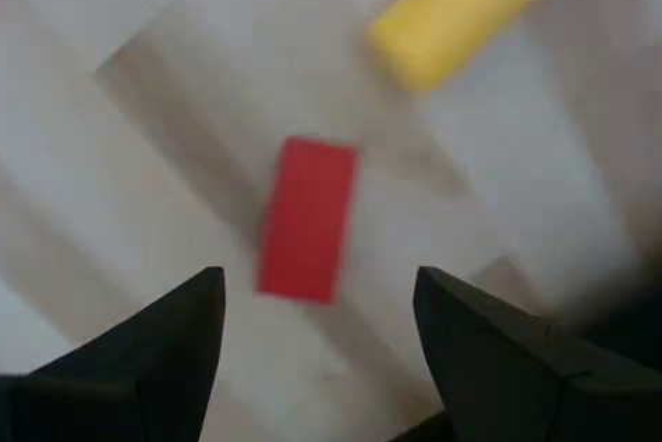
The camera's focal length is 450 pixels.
If the picture were rotated 270 degrees clockwise, would the short yellow bar-shaped block located at column 473, row 14 appear above or below the small red rectangular block located at column 305, row 218?
above
For someone facing the camera, would it be right to tell them the short yellow bar-shaped block located at column 473, row 14 is on their right compared to the small red rectangular block located at column 305, row 218?
no
